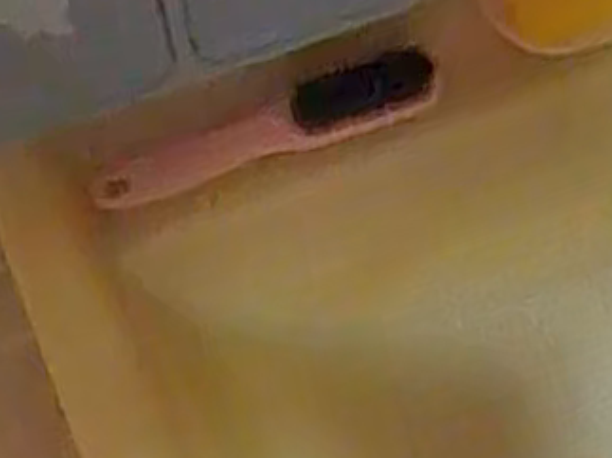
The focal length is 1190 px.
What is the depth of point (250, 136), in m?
0.62
